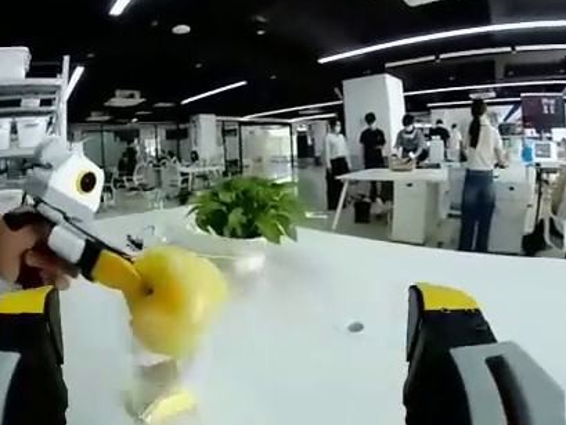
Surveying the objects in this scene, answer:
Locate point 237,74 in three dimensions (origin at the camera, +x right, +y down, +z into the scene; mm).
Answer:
(-745, -2381, 4590)

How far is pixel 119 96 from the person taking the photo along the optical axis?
4.420 metres

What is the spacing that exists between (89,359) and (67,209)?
41.7 centimetres

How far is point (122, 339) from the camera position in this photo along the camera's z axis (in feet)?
1.767

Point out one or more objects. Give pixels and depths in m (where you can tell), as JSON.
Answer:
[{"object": "yellow silicone block", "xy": [175, 301], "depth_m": 0.195}, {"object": "small yellow block", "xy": [161, 404], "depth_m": 0.353}, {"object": "table", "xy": [371, 418]}]

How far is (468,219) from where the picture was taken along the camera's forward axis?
228.5 centimetres

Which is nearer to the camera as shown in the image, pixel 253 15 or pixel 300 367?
pixel 300 367

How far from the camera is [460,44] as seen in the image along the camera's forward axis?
3396 mm

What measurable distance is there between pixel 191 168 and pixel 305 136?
2.333 metres

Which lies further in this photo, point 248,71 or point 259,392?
point 248,71

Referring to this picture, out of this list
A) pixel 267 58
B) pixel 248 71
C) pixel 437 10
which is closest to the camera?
pixel 437 10

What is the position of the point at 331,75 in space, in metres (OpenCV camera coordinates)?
(0.979, -2.503, 4.985)

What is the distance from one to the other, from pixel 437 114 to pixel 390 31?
108.52 inches

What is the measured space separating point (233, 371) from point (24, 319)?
19.68 inches

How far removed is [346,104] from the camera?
5.271m

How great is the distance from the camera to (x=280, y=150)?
582.3 cm

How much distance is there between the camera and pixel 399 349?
1.719 feet

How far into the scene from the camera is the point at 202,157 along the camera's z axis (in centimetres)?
535.0
